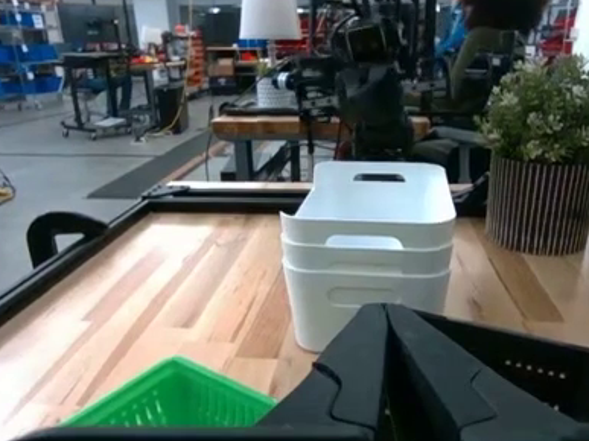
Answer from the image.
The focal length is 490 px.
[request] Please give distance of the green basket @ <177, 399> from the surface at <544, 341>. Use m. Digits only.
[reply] 0.235
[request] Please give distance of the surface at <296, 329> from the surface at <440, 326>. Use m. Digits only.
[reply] 0.142
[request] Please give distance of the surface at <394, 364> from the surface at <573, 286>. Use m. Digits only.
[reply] 0.516
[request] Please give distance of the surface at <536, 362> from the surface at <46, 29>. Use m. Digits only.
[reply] 5.748
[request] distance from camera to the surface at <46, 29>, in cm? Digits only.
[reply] 508.9
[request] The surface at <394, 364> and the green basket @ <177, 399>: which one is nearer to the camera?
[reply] surface at <394, 364>
